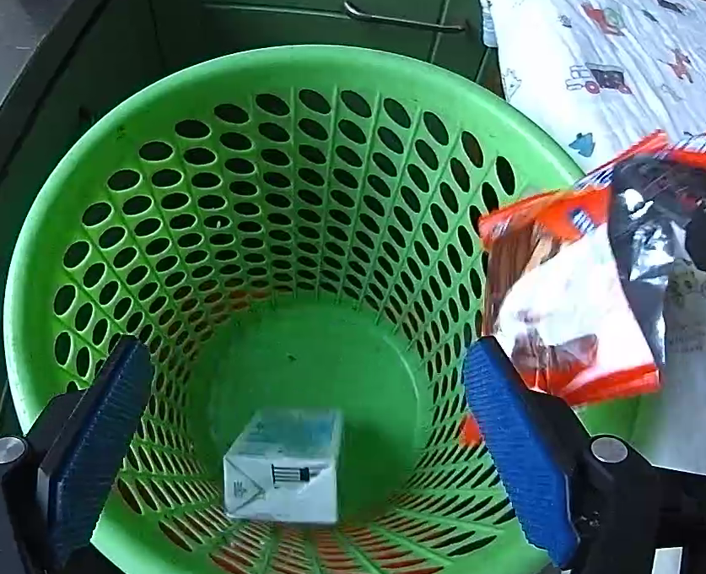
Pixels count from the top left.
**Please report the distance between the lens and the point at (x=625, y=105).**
29.3 cm

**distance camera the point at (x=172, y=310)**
33.7 cm

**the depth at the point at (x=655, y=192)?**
12.8 cm

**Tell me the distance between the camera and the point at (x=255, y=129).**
27.9 cm

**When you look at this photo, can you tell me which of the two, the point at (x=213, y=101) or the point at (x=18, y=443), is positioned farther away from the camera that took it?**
the point at (x=213, y=101)

